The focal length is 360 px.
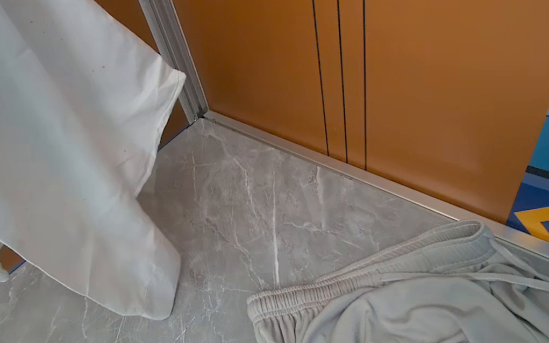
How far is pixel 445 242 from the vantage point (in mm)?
421

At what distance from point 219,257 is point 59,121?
28.0cm

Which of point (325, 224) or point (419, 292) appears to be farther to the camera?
point (325, 224)

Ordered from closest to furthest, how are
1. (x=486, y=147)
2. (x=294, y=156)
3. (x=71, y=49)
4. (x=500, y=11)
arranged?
(x=71, y=49)
(x=500, y=11)
(x=486, y=147)
(x=294, y=156)

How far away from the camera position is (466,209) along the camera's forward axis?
1.697 feet

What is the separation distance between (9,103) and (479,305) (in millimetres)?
447

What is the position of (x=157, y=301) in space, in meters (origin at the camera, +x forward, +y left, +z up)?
(0.441, 0.147, -0.153)

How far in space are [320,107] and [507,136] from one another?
0.257 m

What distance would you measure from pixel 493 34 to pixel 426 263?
0.237 metres

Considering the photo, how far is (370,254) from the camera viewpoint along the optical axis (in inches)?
18.51

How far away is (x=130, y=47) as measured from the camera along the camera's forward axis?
346 mm

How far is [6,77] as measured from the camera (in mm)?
266

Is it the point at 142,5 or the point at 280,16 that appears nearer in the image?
the point at 280,16

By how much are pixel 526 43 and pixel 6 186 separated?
47.1cm

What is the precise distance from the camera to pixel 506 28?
357mm

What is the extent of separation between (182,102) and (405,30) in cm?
51.4

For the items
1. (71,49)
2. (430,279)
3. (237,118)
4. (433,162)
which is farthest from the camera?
(237,118)

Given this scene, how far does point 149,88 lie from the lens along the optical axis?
1.190 feet

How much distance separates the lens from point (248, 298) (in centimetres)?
42.8

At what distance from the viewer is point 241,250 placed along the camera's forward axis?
51.2cm

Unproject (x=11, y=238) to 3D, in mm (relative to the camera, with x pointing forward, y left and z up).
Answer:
(276, 209, -50)

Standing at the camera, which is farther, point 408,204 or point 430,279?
point 408,204

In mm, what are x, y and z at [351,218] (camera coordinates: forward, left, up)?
(514, -107, -63)
